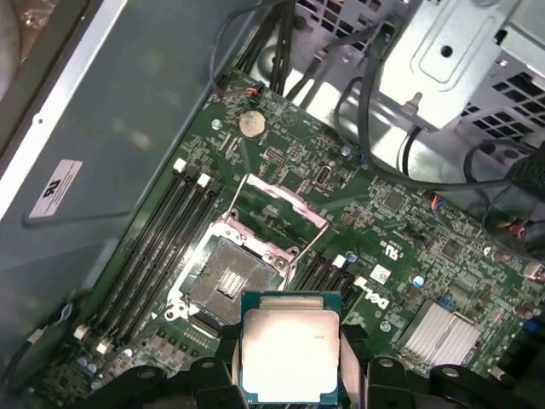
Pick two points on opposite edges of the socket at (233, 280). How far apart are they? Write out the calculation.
True span: about 6.7 cm
Edges: (207, 324), (250, 253)
Span in the image = sqrt((250 - 207)^2 + (324 - 253)^2) = 83 px
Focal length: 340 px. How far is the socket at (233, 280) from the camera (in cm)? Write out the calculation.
Depth = focal length * true span / span in the image = 340 * 6.7 / 83 = 27.4 cm
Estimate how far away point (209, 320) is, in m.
0.266
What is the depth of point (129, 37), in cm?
13.3
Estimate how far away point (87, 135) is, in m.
0.151
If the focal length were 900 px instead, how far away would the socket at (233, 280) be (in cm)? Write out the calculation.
Depth = focal length * true span / span in the image = 900 * 6.7 / 83 = 72.7 cm
